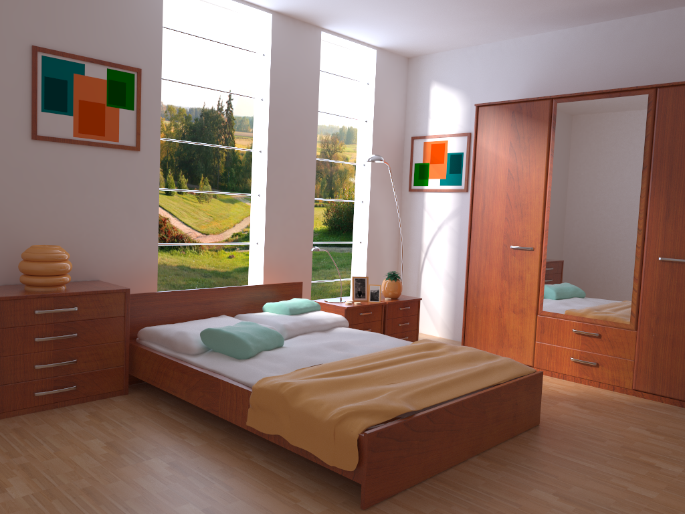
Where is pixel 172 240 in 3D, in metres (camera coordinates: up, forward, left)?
(0.17, 6.30, 1.81)

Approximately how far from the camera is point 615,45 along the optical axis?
432 centimetres

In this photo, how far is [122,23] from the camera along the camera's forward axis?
3651 millimetres

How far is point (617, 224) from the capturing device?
3897 millimetres

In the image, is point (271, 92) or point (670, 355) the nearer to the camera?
point (670, 355)

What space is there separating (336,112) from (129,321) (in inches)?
176

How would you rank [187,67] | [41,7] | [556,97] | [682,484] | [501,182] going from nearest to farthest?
[682,484] < [41,7] < [556,97] < [501,182] < [187,67]

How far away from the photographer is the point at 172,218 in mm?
6281

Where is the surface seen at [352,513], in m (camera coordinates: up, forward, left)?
(-0.95, 2.19, -0.04)

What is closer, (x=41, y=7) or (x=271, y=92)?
(x=41, y=7)

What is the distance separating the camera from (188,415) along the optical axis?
315 centimetres

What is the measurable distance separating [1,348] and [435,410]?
2.14 m

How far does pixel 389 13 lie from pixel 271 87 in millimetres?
1032

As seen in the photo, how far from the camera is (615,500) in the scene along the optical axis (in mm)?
2393

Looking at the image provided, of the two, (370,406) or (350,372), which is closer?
(370,406)

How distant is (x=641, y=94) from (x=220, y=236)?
4.41 meters

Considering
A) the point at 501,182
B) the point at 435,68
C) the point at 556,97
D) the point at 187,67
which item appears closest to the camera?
the point at 556,97

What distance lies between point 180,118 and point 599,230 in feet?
14.1

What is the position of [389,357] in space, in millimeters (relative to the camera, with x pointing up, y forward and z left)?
(-544, 3204, -255)

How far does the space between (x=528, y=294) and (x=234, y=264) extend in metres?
3.54

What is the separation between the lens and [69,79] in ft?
11.3

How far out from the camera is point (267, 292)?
4.33 metres

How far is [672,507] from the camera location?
7.72 feet
